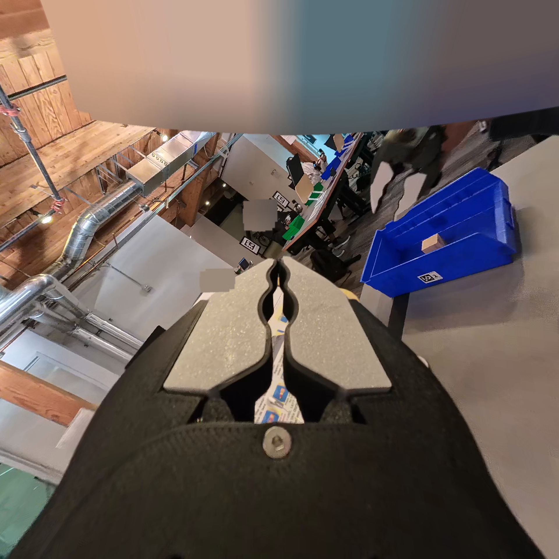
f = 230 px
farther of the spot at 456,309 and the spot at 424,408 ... the spot at 456,309
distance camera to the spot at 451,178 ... 2.09 m
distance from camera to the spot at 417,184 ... 0.36 m
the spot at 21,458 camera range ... 2.62 m
